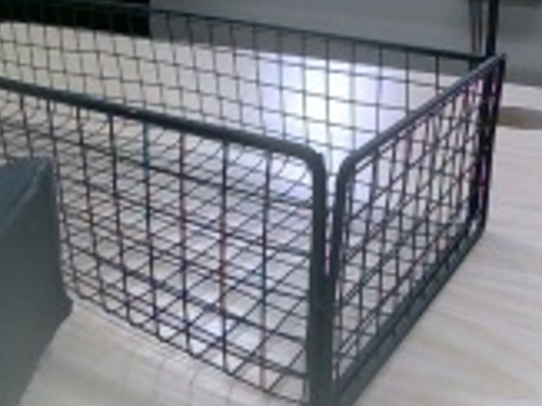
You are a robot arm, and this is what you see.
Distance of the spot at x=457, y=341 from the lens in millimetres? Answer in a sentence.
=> Relative to the camera, the spot at x=457, y=341 sits at a depth of 249 mm.
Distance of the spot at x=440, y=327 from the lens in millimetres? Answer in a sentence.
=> Relative to the camera, the spot at x=440, y=327 sits at a depth of 256 mm.
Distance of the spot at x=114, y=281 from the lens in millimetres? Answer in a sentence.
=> Relative to the camera, the spot at x=114, y=281 sits at a depth of 285 mm.
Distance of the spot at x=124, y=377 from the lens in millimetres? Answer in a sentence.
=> Relative to the camera, the spot at x=124, y=377 sits at a depth of 226 mm.
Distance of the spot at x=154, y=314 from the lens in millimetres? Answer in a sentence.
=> Relative to the camera, the spot at x=154, y=314 sits at a depth of 259 mm.
